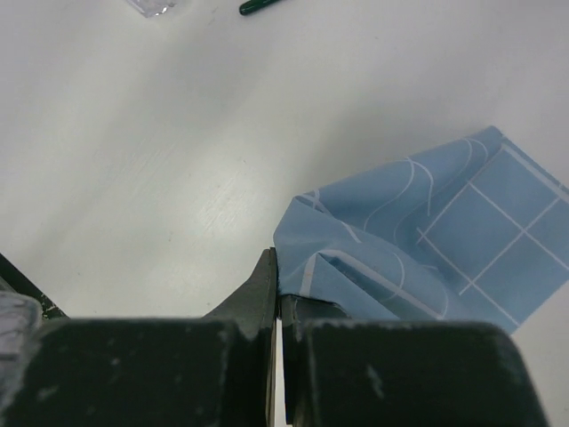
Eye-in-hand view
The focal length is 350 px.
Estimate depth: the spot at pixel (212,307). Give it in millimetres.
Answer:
It's roughly 448 millimetres from the lens.
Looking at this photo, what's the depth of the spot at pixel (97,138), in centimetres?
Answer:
It's roughly 47.5 centimetres from the lens.
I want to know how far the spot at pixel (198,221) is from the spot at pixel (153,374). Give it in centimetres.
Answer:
Just about 43.1 centimetres.
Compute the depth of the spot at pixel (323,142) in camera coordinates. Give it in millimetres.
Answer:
Approximately 425 millimetres.
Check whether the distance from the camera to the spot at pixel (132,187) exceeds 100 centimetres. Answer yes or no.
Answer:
no
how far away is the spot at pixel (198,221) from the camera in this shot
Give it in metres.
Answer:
It's roughly 0.451 metres from the lens.
